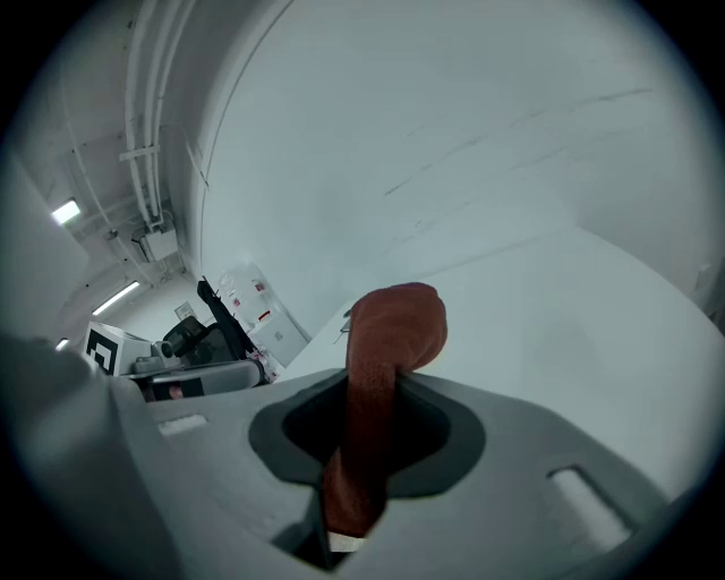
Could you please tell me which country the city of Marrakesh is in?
Marrakesh is in Morocco.

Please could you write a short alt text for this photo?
Gripper holding reddish-brown fabric near white surfaces

what is distance of the point at (281, 293) to the camera
Tell me briefly.
48.4 inches or so.

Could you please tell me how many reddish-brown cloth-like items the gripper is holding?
The gripper is holding one reddish-brown cloth-like item.

What's the depth of the point at (332, 160) in this frame? Tell me briefly.
Looks like 21.8 inches.

Quick one: depth of the spot at (389, 331)? Tell me briefly.
About 3.9 inches.

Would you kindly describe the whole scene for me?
This is a wide, fisheye view from a gripper that is holding a soft, reddish-brown item in front of a plain white surface and wall. On the left, the room opens up to show ceiling pipes, bright lights and some equipment, including a white box with a black square pattern.

